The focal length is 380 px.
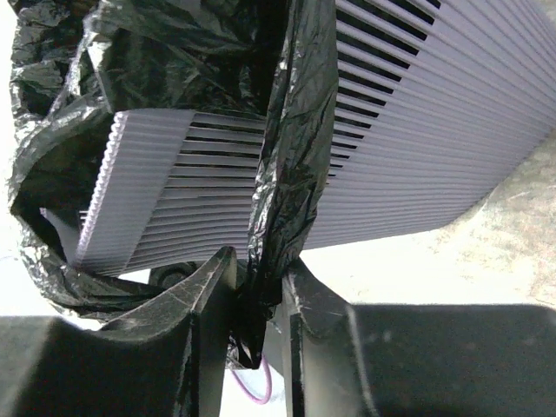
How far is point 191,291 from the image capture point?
0.313 ft

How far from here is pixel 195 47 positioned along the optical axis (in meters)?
0.09

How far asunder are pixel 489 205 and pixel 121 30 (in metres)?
0.31

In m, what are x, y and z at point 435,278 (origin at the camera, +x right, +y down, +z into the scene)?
(0.143, 0.064, 0.344)

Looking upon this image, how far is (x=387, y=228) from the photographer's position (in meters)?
0.26

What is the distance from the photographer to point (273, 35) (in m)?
0.10

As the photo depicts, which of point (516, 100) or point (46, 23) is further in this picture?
point (46, 23)

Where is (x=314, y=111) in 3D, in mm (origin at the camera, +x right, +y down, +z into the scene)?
(10, -26, 103)

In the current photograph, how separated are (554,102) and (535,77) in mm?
53

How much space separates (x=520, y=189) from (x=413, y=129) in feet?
0.57

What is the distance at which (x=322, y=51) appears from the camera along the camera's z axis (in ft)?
0.32

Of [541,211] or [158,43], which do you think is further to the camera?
[541,211]

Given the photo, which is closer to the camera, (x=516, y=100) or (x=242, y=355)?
(x=242, y=355)

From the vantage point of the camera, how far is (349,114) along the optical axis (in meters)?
0.14

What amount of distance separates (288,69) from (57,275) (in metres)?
0.12

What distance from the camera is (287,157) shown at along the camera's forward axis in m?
0.10

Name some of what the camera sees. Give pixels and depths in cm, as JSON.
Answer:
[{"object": "bin wall", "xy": [435, 113], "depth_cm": 17.4}]

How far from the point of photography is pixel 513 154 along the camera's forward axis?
267 mm
